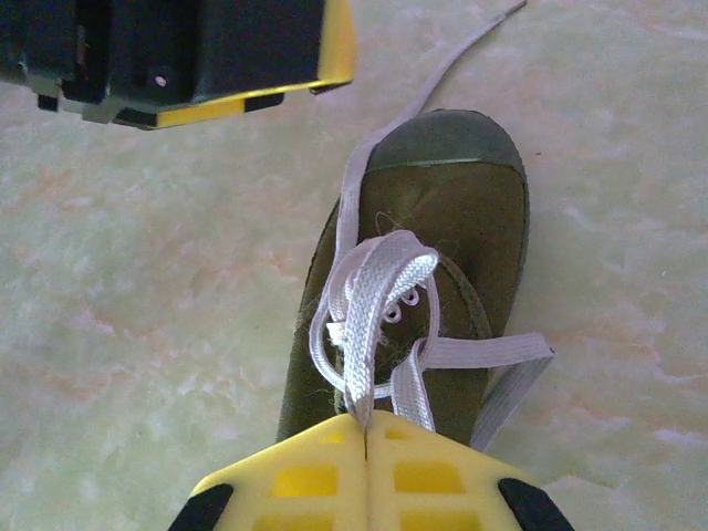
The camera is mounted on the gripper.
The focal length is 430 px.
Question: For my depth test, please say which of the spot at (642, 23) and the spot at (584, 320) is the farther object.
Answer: the spot at (642, 23)

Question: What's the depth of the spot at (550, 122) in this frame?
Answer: roughly 24.6 cm

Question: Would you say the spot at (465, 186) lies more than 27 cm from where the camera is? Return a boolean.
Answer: false

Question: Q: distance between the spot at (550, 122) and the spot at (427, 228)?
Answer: roughly 11.5 cm

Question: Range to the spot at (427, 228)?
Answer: roughly 19.5 cm

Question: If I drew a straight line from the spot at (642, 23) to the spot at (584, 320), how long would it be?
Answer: roughly 18.8 cm

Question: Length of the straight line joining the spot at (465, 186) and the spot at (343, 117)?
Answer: roughly 12.9 cm

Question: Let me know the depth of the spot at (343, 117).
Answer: roughly 29.5 cm

